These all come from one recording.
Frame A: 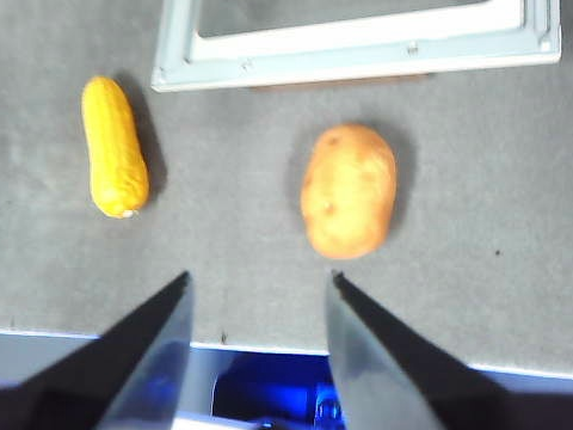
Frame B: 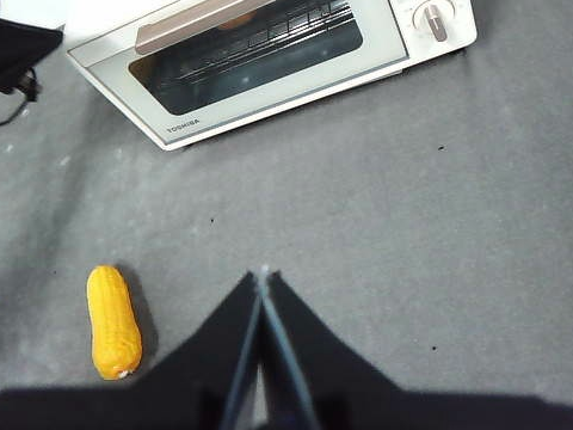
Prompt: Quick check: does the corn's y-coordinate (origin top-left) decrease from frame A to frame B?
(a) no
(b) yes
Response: a

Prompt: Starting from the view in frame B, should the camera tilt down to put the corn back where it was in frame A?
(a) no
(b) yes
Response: b

